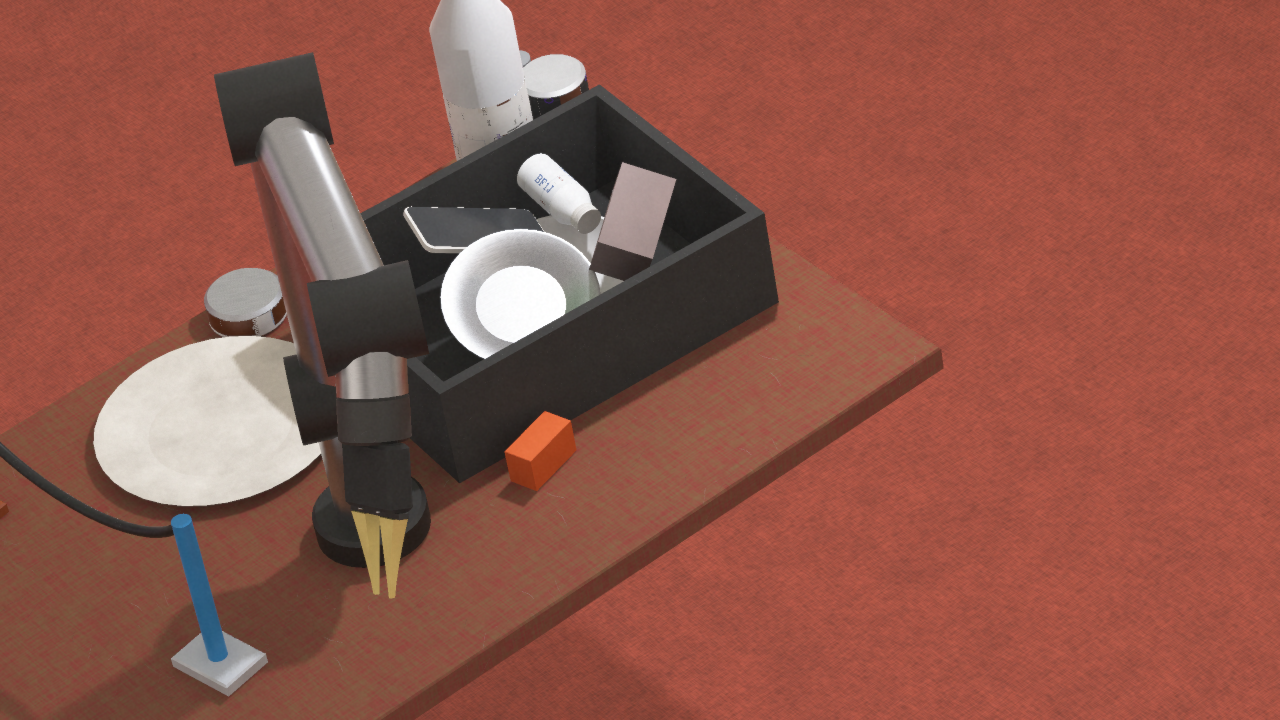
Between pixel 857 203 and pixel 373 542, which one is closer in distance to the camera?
pixel 373 542

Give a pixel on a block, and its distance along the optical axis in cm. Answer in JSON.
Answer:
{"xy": [540, 450], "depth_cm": 492.2}

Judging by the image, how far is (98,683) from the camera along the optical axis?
4.817m

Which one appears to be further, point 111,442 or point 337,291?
point 111,442

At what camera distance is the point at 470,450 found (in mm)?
4950

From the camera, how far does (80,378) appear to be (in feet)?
21.212

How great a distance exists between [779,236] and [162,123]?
37.07 inches

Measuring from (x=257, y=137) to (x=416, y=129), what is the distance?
2181 mm

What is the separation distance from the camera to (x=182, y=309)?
654.4 centimetres

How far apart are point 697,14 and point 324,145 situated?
91.95 inches

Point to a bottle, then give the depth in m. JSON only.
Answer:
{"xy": [558, 193], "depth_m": 5.139}

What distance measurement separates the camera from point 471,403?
4.919m

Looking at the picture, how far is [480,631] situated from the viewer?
15.735 ft

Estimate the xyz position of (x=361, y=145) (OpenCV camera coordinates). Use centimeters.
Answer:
(-38.1, -29.4, 675.9)

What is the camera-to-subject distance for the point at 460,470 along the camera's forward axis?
4956 mm

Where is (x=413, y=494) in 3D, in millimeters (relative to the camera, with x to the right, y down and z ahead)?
(-225, 134, 4908)

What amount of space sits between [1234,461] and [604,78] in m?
1.202

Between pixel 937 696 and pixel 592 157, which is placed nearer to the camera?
pixel 592 157

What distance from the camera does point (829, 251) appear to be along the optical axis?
644.6 centimetres
